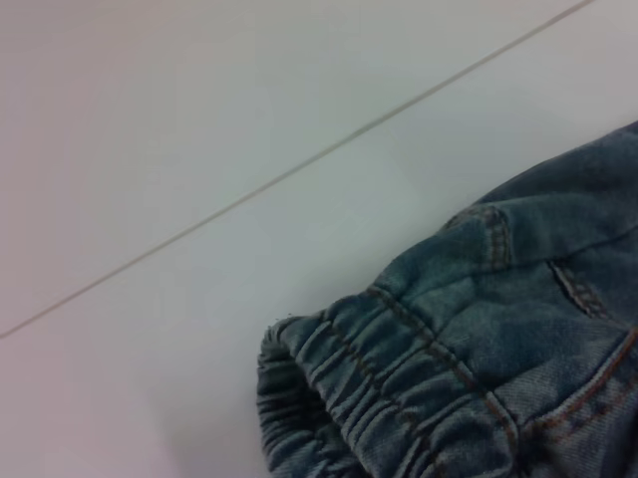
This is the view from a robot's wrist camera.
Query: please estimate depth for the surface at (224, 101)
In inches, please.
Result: roughly 15.4 inches
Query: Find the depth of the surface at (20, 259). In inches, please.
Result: roughly 13.6 inches
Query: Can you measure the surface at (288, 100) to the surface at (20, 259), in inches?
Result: roughly 7.2 inches
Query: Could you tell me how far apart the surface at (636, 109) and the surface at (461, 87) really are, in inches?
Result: roughly 3.6 inches
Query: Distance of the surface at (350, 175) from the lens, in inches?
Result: roughly 13.0 inches
